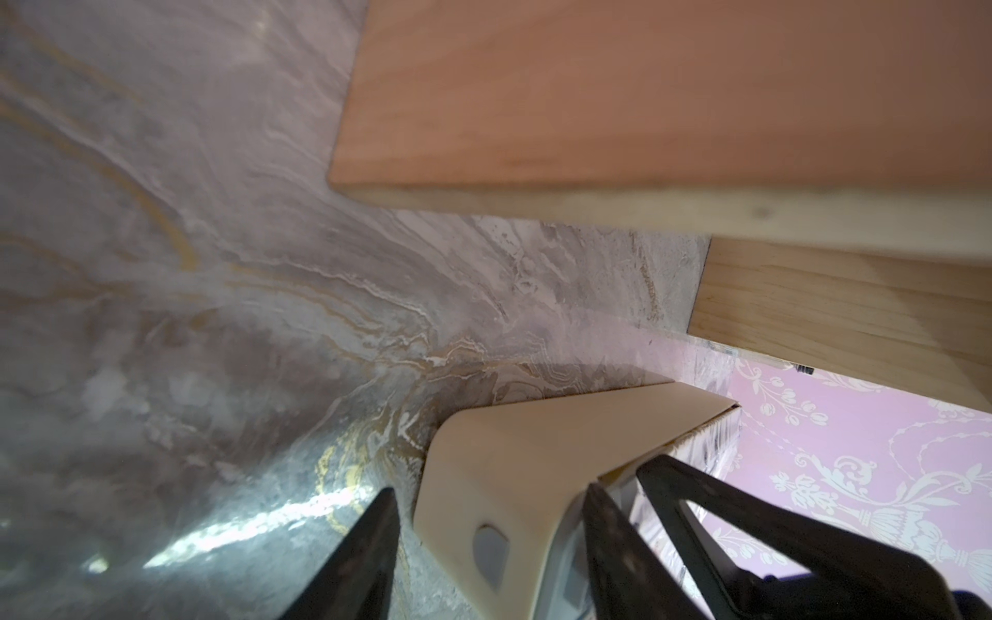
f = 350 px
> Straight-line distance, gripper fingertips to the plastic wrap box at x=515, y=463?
Looks like 19 millimeters.
